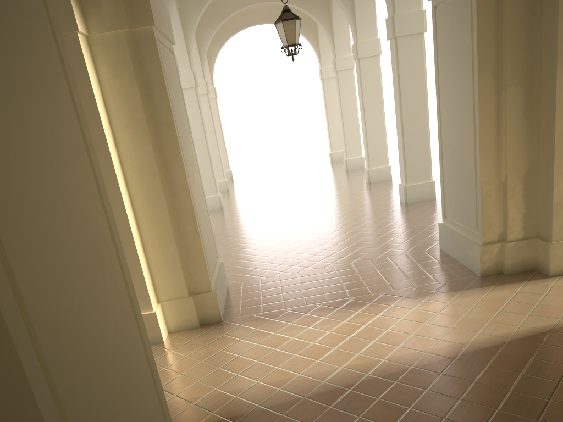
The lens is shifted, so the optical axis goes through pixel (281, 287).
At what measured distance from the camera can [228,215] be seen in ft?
45.2

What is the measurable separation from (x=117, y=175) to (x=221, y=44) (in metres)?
17.5

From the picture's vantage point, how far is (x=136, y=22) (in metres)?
5.25

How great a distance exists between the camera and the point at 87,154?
2.62 metres

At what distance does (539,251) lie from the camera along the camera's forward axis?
244 inches

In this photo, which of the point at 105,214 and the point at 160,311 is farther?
the point at 160,311

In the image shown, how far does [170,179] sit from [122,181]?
1.84 feet

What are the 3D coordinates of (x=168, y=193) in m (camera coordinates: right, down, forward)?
(-1.39, -1.15, 5.90)

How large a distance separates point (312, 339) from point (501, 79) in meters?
3.79

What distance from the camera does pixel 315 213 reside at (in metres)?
12.0

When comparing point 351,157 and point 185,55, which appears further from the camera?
point 351,157

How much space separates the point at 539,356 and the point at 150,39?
5183 mm

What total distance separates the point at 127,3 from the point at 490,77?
4177 mm

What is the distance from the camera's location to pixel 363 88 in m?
14.1

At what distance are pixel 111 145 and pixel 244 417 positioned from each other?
339 centimetres

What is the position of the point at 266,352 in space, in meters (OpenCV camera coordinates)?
(-0.16, 0.72, 5.38)

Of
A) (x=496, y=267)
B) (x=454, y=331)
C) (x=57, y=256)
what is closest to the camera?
(x=57, y=256)

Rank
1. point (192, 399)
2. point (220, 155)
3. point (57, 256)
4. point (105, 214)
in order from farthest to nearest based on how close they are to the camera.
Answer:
point (220, 155) → point (192, 399) → point (105, 214) → point (57, 256)

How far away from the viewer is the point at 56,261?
2.04m

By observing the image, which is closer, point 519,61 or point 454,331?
point 454,331

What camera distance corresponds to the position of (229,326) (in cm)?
625

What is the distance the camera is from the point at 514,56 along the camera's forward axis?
217 inches

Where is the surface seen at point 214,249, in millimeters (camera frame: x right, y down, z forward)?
(-1017, -583, 7269)
